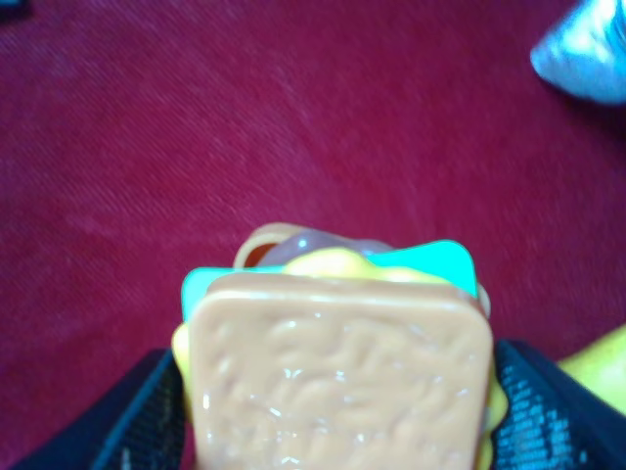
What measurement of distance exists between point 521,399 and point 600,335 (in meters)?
0.178

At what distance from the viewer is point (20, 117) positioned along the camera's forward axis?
0.950 ft

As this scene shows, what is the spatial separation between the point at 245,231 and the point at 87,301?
0.286ft

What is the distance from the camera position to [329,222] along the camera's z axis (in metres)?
0.277

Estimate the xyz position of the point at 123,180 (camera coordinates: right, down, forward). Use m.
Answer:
(-0.092, -0.026, 0.287)

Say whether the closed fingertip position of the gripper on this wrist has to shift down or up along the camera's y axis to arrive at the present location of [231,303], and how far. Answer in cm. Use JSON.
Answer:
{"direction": "up", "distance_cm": 1.9}

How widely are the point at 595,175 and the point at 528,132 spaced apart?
0.112 feet

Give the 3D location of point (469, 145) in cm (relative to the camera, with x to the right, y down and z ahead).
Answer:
(6.8, -4.0, 26.6)

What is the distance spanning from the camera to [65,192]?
0.955ft

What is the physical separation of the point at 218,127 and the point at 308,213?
2.29 inches

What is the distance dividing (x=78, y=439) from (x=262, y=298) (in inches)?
1.27

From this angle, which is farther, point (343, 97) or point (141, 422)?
point (343, 97)

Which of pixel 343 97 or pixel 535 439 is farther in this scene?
pixel 343 97

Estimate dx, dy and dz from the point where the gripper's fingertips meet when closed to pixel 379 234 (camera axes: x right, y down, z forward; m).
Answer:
(0.027, -0.031, 0.155)

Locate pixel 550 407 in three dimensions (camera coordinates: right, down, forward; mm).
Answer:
(40, 29, 103)

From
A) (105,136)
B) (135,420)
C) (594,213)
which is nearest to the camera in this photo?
(135,420)

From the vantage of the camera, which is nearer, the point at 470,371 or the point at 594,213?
the point at 470,371

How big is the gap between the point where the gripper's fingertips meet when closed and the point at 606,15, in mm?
164

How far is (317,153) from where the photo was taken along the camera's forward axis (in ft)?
0.899

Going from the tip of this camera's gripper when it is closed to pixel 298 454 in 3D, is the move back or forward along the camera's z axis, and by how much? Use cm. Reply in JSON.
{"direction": "back", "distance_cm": 2.4}

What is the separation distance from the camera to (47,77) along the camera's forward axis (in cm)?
28.6

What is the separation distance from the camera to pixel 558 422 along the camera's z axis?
10.1 cm

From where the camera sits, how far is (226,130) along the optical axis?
0.278 meters

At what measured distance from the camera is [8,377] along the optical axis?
1.001 feet

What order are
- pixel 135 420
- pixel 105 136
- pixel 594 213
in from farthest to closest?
pixel 105 136 > pixel 594 213 > pixel 135 420

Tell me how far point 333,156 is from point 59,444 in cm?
20.6

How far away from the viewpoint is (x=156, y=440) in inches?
3.95
